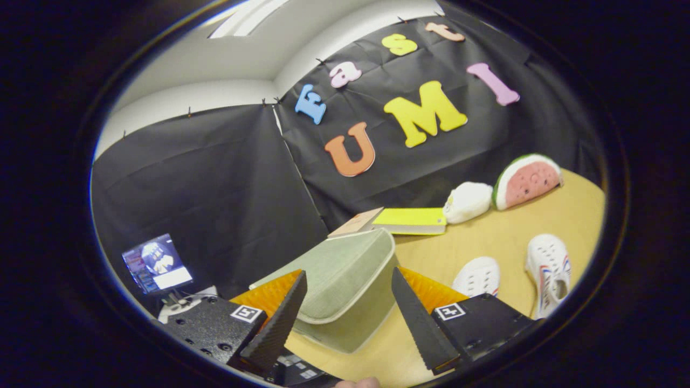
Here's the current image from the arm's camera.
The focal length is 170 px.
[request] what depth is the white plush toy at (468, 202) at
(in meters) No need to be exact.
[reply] Approximately 0.46 m
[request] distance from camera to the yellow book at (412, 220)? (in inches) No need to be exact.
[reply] Approximately 23 in
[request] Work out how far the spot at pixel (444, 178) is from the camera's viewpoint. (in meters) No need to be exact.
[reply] Approximately 0.74 m
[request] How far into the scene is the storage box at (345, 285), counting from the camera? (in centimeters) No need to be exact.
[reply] Approximately 21 cm
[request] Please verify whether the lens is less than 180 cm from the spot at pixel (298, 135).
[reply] Yes
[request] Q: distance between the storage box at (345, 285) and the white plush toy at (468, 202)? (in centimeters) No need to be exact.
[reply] Approximately 47 cm
